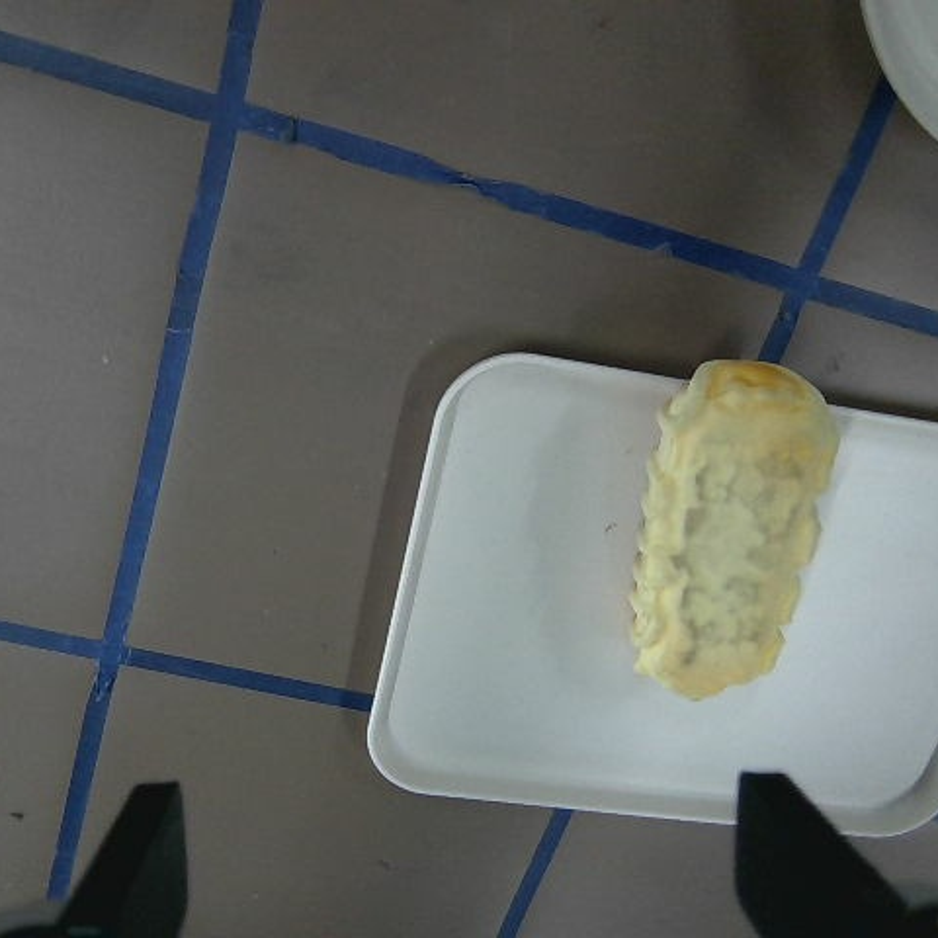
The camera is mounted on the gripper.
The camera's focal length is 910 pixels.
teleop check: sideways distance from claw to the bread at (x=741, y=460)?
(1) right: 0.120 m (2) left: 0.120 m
1
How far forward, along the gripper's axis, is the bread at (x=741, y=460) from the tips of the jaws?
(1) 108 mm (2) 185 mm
2
